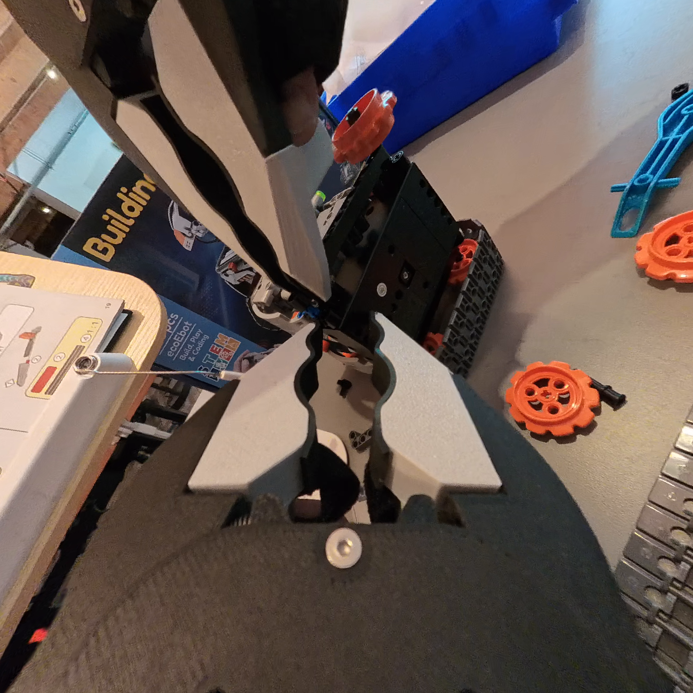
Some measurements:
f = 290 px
**Question:** So which is further, the point at (x=456, y=203) or the point at (x=412, y=263)?
**Answer:** The point at (x=456, y=203) is deeper.

**Question:** Between the point at (x=0, y=531) and the point at (x=261, y=557), what's closest to the camera?
**Answer:** Going with the point at (x=261, y=557).

**Question:** Camera distance of the point at (x=289, y=327) (centimeters)?
**Answer:** It's about 18.4 cm away.

**Question:** what is distance between the point at (x=0, y=531) and the point at (x=412, y=263)
Give it in centimeters.
**Answer:** About 23.1 cm.

**Question:** how far away is the point at (x=688, y=423) from the camera in this shot
Give it in centimeters.
**Answer:** Looks like 12.1 cm.

**Question:** distance the point at (x=674, y=308) and the point at (x=456, y=203)
Give it in centimeters.
**Answer:** roughly 19.3 cm

